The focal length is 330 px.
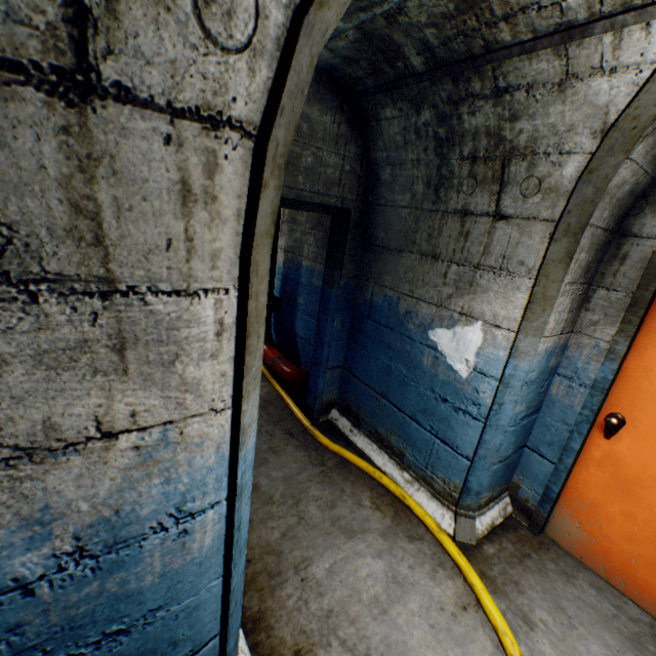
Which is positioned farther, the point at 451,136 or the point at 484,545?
the point at 484,545

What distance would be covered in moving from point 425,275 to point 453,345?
58 cm

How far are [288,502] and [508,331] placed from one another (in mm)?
2019

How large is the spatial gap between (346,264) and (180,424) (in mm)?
2437

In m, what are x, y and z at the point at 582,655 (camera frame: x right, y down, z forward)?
(1.44, 1.85, 1.85)

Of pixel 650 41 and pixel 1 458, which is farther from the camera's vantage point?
pixel 650 41

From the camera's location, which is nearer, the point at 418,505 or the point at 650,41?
the point at 650,41

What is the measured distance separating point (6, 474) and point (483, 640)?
2.44 meters

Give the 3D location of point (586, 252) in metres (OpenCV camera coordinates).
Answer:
(1.52, -0.44, 1.92)

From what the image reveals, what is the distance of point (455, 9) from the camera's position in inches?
57.4

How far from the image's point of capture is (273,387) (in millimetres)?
4098

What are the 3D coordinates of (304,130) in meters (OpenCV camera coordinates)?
(-0.17, -1.44, 2.39)

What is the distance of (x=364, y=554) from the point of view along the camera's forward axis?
7.33 feet

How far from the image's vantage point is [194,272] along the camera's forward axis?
0.71 m

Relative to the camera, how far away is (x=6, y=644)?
0.76 metres

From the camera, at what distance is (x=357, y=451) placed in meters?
3.21

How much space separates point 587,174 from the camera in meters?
1.64

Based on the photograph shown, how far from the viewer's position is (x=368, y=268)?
3039mm

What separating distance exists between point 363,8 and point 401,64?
44cm

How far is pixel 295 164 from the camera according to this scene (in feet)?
8.00

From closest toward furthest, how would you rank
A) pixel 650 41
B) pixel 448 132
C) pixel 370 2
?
pixel 650 41 → pixel 370 2 → pixel 448 132

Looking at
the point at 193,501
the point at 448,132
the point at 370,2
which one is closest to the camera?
the point at 193,501

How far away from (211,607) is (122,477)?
2.35 feet
